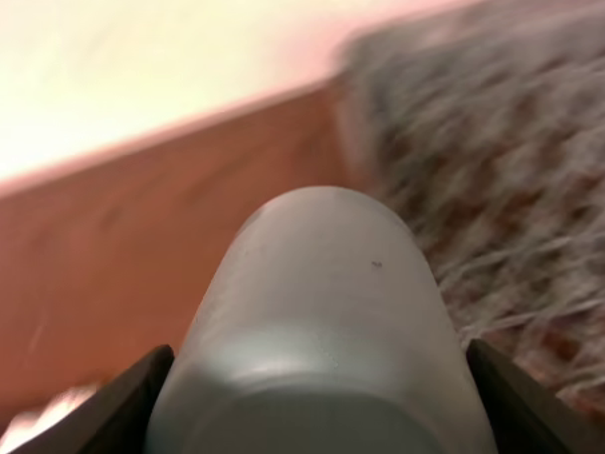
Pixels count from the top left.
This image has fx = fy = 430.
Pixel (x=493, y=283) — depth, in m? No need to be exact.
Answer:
~0.37 m.
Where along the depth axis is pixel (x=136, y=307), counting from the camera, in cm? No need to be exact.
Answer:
~45 cm.
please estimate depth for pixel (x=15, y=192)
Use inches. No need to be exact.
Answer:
~22 in.
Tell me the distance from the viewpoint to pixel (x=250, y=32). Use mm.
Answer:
~433 mm.
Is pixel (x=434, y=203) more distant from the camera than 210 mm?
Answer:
Yep.
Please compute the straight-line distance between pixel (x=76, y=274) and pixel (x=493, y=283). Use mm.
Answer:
~431 mm.
